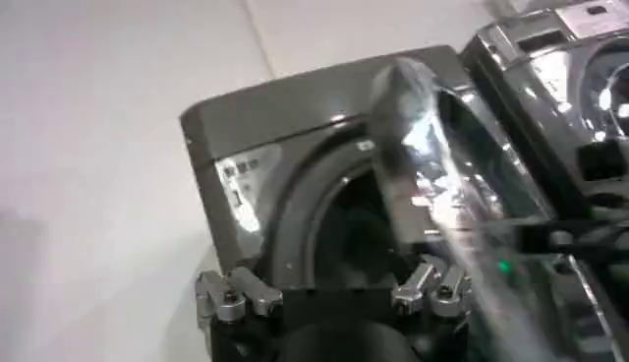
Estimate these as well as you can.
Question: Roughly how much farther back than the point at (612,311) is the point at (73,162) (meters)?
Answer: In this image, the point at (73,162) is behind the point at (612,311) by roughly 0.81 m.

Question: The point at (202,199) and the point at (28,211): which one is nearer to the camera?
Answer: Out of the point at (202,199) and the point at (28,211), closest to the camera is the point at (202,199).

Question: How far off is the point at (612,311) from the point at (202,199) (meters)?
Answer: The distance of the point at (202,199) from the point at (612,311) is about 0.84 m.

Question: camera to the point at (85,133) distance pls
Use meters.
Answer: As far as I can tell, the point at (85,133) is 1.52 m from the camera.

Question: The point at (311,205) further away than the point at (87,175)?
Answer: Nope

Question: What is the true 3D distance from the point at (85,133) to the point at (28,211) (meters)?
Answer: The distance of the point at (85,133) from the point at (28,211) is about 0.41 m.

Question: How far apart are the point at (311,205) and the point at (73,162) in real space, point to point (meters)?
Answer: distance from the point at (311,205) to the point at (73,162) is roughly 1.38 m

